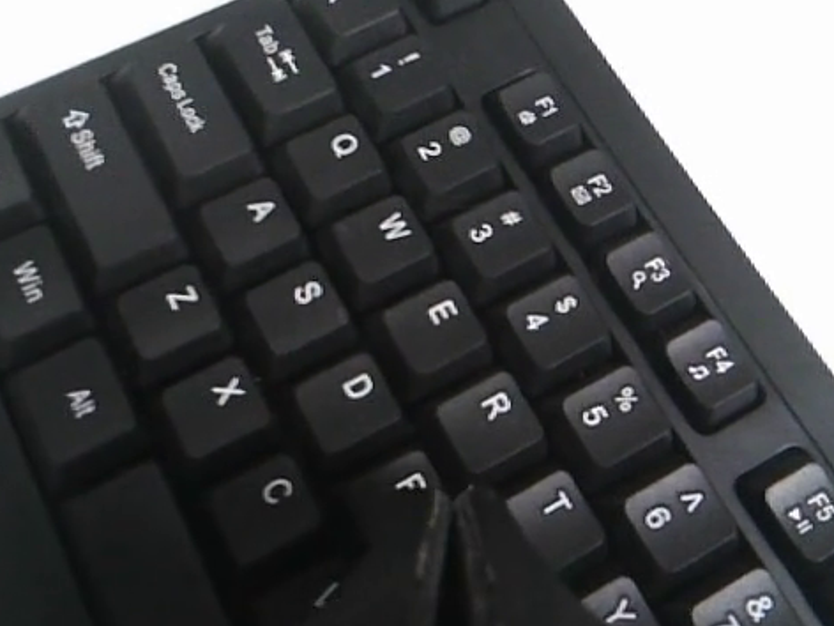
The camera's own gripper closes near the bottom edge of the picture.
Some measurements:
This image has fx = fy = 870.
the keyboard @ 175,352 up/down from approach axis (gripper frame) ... up: 2.3 centimetres
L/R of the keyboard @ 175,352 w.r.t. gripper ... left
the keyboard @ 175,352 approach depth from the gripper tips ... 3.6 centimetres
